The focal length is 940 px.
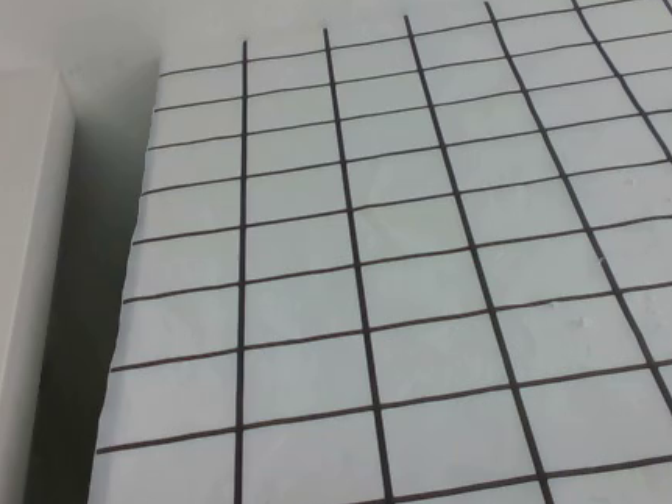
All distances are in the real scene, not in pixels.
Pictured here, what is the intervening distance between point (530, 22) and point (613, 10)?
2.01 inches

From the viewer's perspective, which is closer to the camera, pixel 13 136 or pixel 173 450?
pixel 173 450

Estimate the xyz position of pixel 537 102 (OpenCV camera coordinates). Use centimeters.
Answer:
(10.9, -8.1, 50.9)

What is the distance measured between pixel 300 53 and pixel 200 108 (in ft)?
0.261

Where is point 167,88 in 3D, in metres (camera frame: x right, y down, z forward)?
(-0.103, -0.100, 0.588)

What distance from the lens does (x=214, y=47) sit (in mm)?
621

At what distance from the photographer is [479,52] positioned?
56.5cm

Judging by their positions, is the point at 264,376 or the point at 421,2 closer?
the point at 264,376

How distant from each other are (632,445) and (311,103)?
0.297 m

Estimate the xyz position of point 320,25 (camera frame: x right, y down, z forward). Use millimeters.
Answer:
(-10, -147, 618)

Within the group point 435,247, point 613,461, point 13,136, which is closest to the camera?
point 613,461

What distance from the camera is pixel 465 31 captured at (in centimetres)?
58.8

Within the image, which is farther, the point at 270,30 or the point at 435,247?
the point at 270,30

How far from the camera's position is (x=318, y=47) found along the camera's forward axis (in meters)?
0.600

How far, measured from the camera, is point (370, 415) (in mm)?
346

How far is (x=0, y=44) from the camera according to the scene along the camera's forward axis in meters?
0.608

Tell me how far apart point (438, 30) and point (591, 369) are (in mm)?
309

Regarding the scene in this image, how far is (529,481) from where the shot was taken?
311 mm

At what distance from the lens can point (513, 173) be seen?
0.458 meters

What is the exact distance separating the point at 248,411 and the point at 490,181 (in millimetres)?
174

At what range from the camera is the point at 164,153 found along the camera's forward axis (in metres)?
0.525

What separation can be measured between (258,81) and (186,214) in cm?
13.6

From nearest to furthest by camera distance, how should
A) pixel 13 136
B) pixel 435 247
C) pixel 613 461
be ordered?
pixel 613 461 < pixel 435 247 < pixel 13 136
